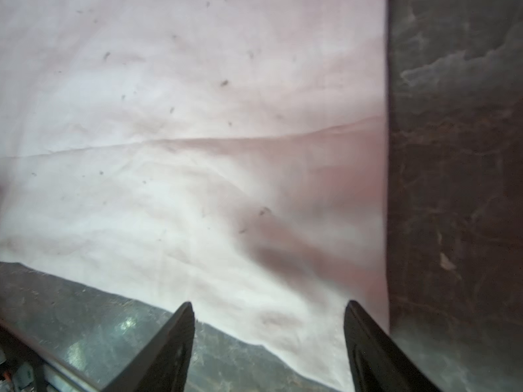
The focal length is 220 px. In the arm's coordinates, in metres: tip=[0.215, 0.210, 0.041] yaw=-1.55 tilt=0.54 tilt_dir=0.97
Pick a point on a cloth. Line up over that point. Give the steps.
Cloth: pixel (169, 143)
Going straight down, the gripper lands at: (288, 278)
Error right in the picture ≈ -0.072 m
Error up in the picture ≈ 0.070 m
Picture right, in the arm's axes = (cos(yaw), sin(yaw)) = (cos(-1.55), sin(-1.55)) = (0.021, -1.000)
Picture up, in the arm's axes = (-sin(yaw), cos(yaw)) = (1.000, 0.021)
Move = error right × picture right + error up × picture up = -0.072 × (0.021, -1.000) + 0.070 × (1.000, 0.021) = (0.068, 0.073) m
Goal = tip + move = (0.215, 0.210) + (0.068, 0.073) = (0.283, 0.283) m
Distance to move = √(0.068² + 0.073²) = 0.100 m
Lined up before moving (within 0.02 m)? 0.100 ≥ 0.02, so no
